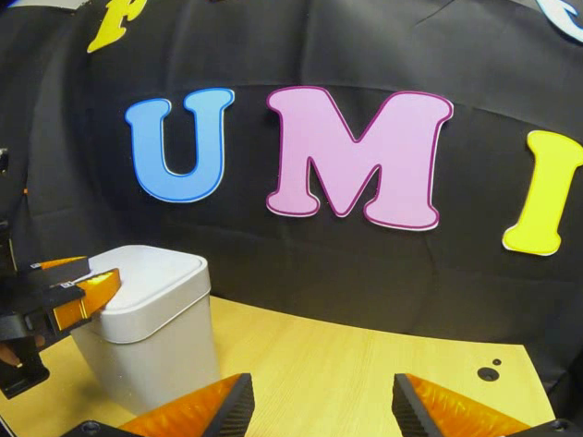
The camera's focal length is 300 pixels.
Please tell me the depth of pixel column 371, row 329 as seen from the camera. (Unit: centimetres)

Maybe 68.1 centimetres.

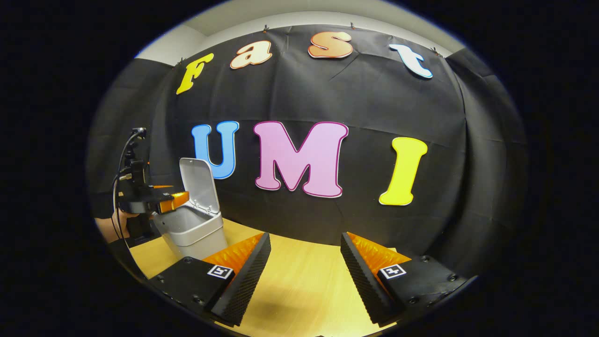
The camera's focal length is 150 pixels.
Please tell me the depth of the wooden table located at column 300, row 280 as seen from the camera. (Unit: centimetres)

Maybe 41.3 centimetres.

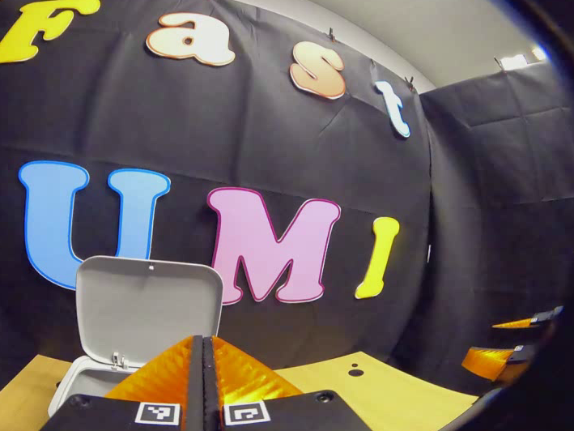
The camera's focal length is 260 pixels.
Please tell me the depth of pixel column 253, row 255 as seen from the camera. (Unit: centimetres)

Maybe 58.6 centimetres.

